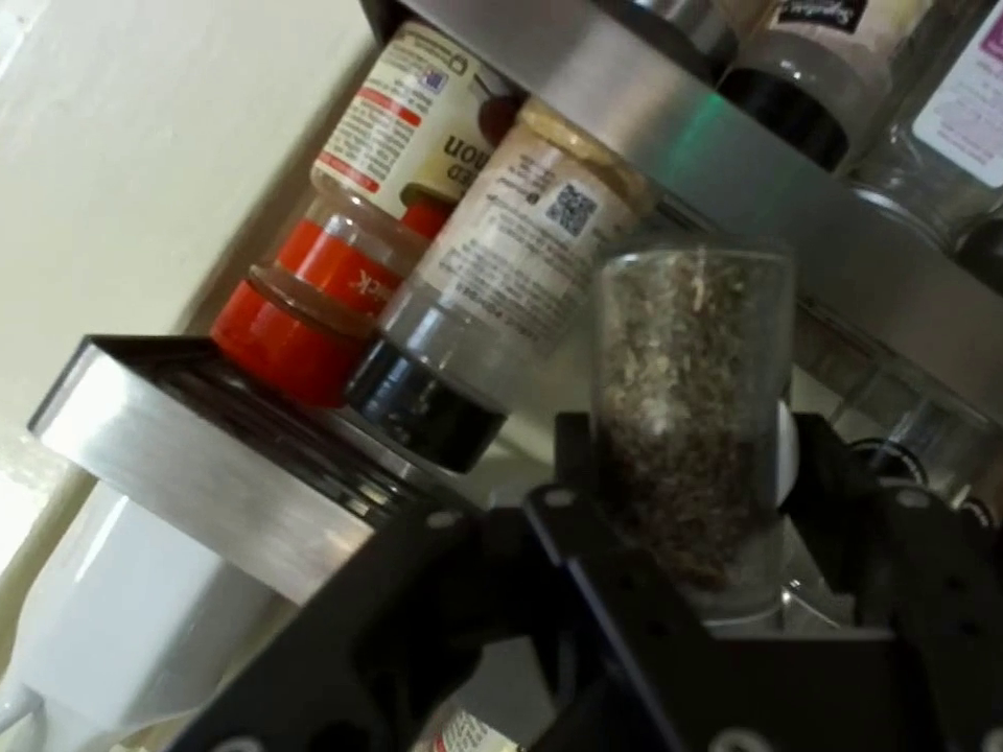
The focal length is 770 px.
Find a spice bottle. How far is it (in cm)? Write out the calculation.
Location: (477, 316)
Edges: (431, 246), (560, 335)
Apparent size = √((560 - 431)² + (335 - 246)²) = 157 px
Actual size ≈ 4.0 cm
Distance = focal length · actual size / apparent size = 770 · 4.0 / 157 = 19.6 cm
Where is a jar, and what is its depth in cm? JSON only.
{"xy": [937, 170], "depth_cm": 21.5}
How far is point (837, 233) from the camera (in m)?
0.179
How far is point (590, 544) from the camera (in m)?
0.107
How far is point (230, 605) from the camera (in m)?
0.210
